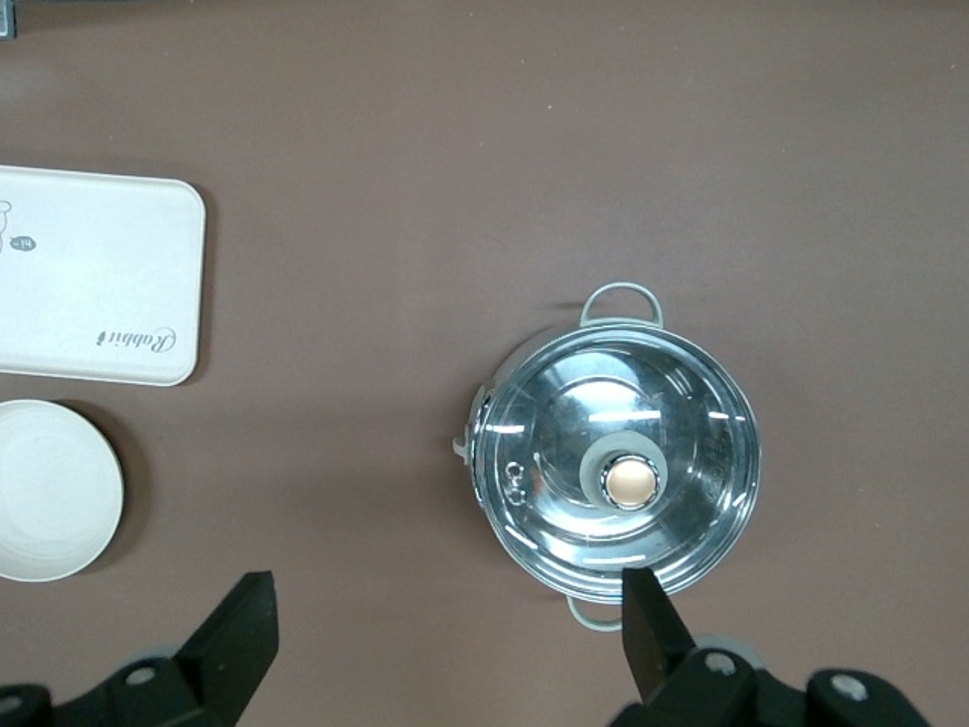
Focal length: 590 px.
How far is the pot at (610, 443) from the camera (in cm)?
51.0
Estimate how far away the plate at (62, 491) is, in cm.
64.5
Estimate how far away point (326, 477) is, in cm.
64.0
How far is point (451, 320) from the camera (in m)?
0.628
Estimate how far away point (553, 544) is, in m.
0.539
